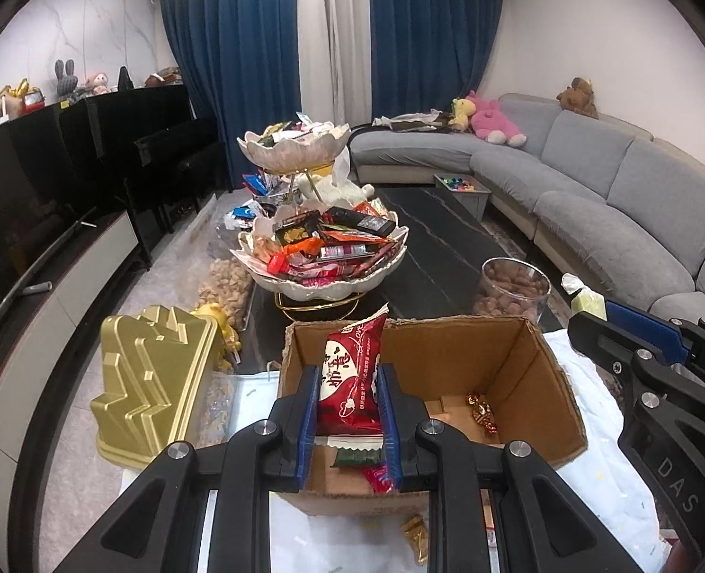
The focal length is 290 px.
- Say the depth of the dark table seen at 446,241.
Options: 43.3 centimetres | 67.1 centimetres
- 67.1 centimetres
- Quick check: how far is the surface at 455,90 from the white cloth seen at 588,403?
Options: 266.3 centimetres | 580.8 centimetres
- 266.3 centimetres
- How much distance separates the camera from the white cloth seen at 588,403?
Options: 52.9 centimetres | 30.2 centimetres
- 30.2 centimetres
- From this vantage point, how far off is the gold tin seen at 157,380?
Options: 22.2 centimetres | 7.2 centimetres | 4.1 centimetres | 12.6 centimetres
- 22.2 centimetres
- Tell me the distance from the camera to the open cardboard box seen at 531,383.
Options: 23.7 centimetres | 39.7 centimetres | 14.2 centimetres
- 23.7 centimetres
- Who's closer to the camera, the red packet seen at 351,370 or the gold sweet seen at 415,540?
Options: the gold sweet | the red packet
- the red packet
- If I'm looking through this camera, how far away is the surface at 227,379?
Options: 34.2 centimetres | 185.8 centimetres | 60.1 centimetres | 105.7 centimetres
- 34.2 centimetres
